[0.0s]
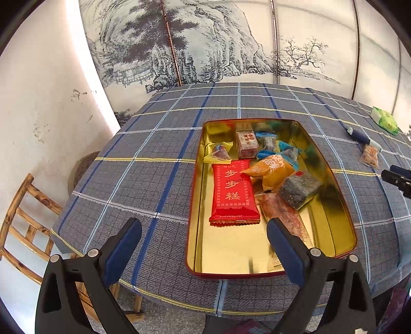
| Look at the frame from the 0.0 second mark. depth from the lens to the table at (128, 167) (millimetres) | 294 |
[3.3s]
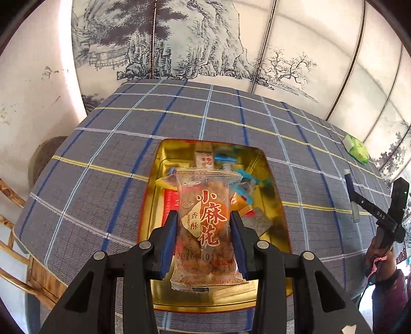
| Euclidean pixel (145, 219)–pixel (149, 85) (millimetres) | 542 |
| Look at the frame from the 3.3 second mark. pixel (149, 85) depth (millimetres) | 516 |
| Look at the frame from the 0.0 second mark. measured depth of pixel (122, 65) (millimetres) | 626 |
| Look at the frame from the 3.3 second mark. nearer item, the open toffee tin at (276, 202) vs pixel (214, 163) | open toffee tin at (276, 202) |
